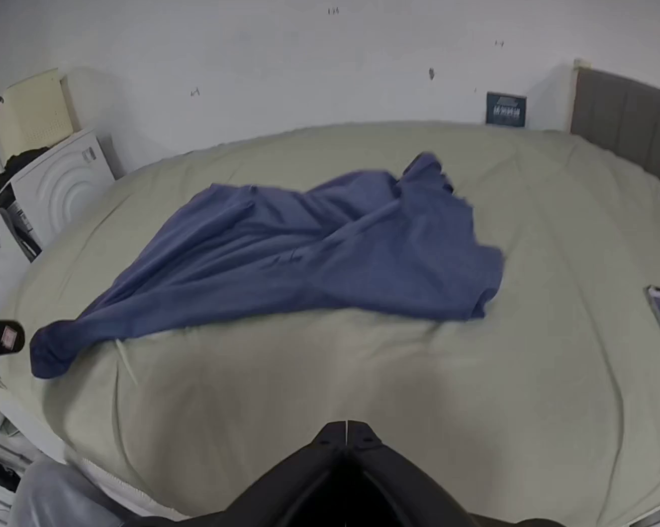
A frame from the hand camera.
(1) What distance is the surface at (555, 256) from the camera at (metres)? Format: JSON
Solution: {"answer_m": 0.292}
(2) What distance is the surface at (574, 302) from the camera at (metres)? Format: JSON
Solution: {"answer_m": 0.235}
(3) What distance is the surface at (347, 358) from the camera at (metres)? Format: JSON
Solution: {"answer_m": 0.237}
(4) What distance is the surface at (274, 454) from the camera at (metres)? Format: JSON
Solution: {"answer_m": 0.180}
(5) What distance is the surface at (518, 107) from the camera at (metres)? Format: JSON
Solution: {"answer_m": 0.897}
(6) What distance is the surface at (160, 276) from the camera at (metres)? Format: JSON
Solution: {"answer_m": 0.357}
